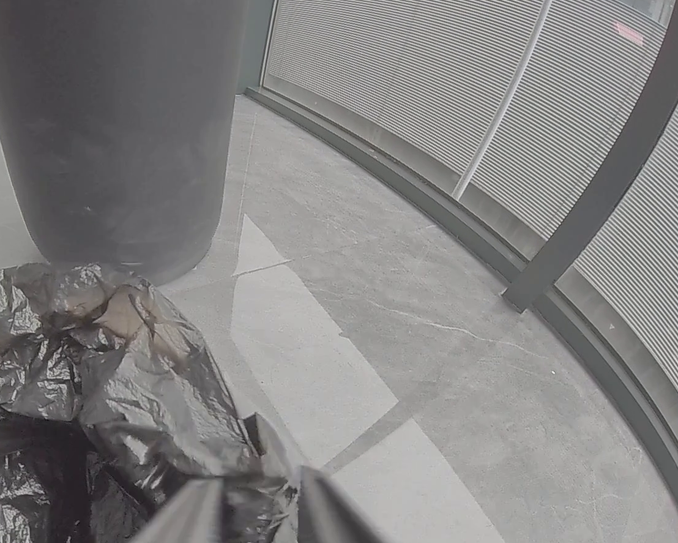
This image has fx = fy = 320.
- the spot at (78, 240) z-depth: 304 mm
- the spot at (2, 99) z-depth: 185 mm
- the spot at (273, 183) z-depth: 797 mm
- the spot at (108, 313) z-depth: 81 mm
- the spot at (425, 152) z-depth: 985 mm
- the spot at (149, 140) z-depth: 275 mm
